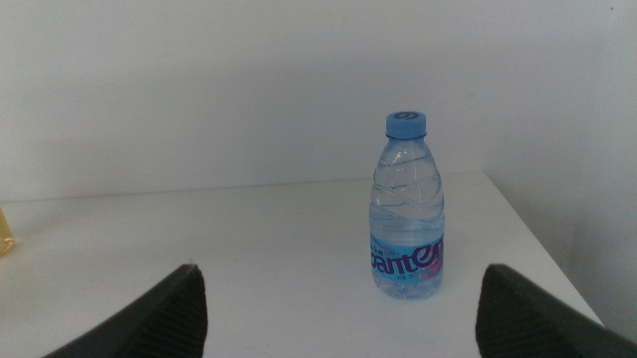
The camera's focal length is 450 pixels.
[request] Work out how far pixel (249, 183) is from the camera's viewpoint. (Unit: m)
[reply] 0.673
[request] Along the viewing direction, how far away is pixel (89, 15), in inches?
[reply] 22.6
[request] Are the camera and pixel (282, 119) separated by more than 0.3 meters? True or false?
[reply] true
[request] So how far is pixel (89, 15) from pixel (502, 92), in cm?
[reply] 54.6
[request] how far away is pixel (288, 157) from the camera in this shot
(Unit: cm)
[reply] 65.4
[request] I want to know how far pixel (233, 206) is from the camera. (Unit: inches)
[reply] 24.1
